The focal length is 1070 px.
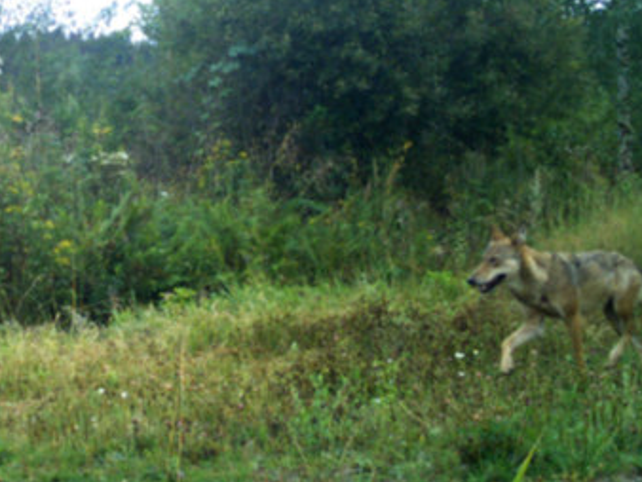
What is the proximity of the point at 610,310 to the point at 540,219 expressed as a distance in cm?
473

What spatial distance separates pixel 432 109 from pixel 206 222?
482 centimetres

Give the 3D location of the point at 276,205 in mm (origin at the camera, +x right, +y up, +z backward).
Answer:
(-592, 464, -14077)

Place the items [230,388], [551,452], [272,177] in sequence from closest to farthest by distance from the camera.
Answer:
[551,452] → [230,388] → [272,177]

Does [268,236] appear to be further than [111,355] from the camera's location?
Yes

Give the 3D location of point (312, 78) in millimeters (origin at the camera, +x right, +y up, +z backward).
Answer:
(-136, 2502, -16485)

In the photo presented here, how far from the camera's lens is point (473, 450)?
656 cm

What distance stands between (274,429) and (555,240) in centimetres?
666

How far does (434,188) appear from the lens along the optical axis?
665 inches

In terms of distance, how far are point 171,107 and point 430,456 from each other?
525 inches

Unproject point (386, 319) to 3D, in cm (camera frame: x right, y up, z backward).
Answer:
(58, -70, -952)

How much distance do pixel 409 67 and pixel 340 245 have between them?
13.3 ft

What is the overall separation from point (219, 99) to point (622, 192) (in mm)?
6436

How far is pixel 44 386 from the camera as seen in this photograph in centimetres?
864

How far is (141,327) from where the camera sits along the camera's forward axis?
33.5ft

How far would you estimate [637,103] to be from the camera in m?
23.3

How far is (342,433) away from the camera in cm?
714

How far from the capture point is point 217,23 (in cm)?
1670

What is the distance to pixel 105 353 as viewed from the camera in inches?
365

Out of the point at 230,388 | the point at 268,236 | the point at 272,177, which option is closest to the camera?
the point at 230,388

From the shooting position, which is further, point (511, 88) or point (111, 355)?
point (511, 88)

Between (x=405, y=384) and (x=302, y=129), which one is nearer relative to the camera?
(x=405, y=384)

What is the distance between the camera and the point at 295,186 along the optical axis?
51.4ft
